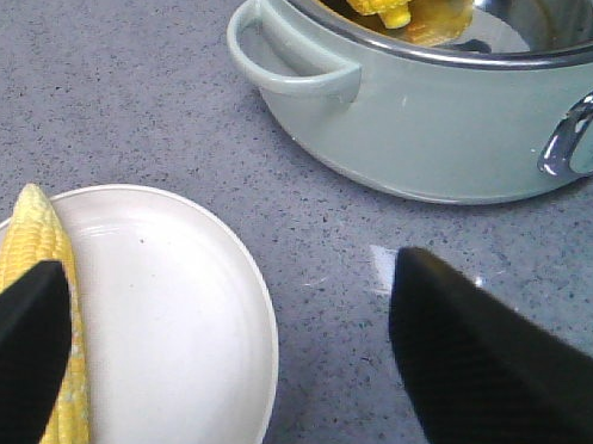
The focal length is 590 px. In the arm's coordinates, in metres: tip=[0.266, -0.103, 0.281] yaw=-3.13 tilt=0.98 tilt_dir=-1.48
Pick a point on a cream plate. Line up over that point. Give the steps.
Cream plate: at (180, 319)
Spot straight below the gripper: (266, 431)
Offset right in the picture: about -0.045 m
Offset up in the picture: about 0.059 m
Picture right, in the arm's axes = (cos(yaw), sin(yaw)) = (cos(-3.13), sin(-3.13)) = (-1.000, -0.012)
Picture up, in the arm's axes = (-sin(yaw), cos(yaw)) = (0.012, -1.000)
Move = offset right * picture right + offset up * picture up = -0.045 * (-1.000, -0.012) + 0.059 * (0.012, -1.000) = (0.046, -0.058) m
Goal = tip + move = (0.266, -0.103) + (0.046, -0.058) = (0.312, -0.161) m
Length of the move = sqrt(0.046^2 + (-0.058)^2) = 0.074 m
Lined up before the move (within 0.02 m)? 0.074 >= 0.02, so no
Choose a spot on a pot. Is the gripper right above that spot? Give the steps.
Pot: at (499, 109)
Spot straight below the gripper: (266, 431)
Offset right in the picture: about 0.110 m
Offset up in the picture: about 0.117 m
Picture right, in the arm's axes = (cos(yaw), sin(yaw)) = (cos(-3.13), sin(-3.13)) = (-1.000, -0.012)
Picture up, in the arm's axes = (-sin(yaw), cos(yaw)) = (0.012, -1.000)
Move = offset right * picture right + offset up * picture up = 0.110 * (-1.000, -0.012) + 0.117 * (0.012, -1.000) = (-0.109, -0.118) m
Goal = tip + move = (0.266, -0.103) + (-0.109, -0.118) = (0.157, -0.221) m
Length of the move = sqrt((-0.109)^2 + (-0.118)^2) = 0.161 m
Lined up (within 0.02 m)? 0.161 >= 0.02, so no
